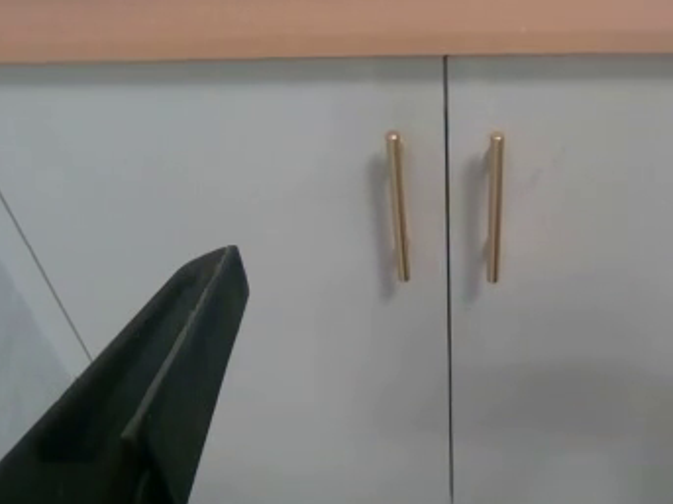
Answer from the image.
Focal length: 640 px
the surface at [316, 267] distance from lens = 61.6 centimeters
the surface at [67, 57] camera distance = 51.4 centimeters
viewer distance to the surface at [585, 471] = 76.7 centimeters
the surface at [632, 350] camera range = 62.4 centimeters
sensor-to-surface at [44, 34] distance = 52.1 centimeters
